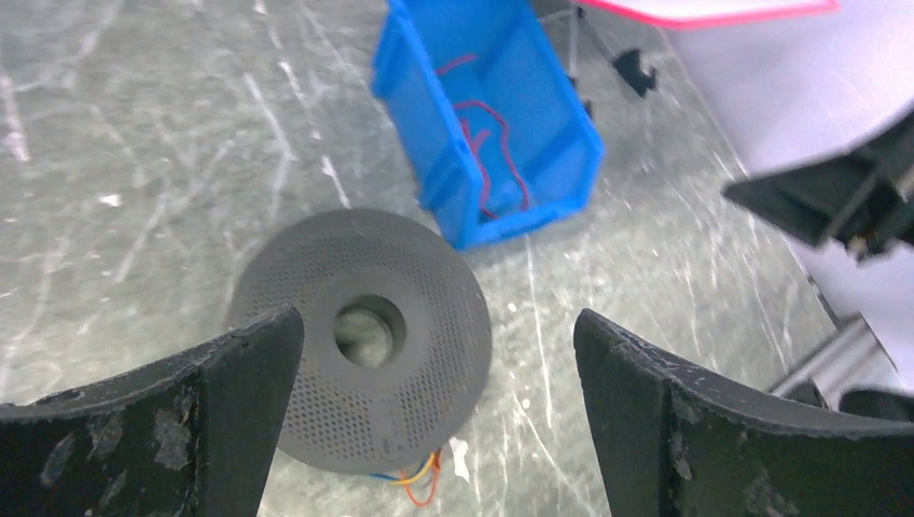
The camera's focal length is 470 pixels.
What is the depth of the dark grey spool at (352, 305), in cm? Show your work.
Actual span ≈ 20.0 cm
Edge pixels: (315, 215), (420, 464)
Span in the image = √((420 − 315)² + (464 − 215)²) = 270 px
Depth = focal length × actual span / span in the image = 470 × 20.0 / 270 = 34.8 cm
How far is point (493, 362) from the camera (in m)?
0.448
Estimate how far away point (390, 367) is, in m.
0.343
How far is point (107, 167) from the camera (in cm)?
37.8
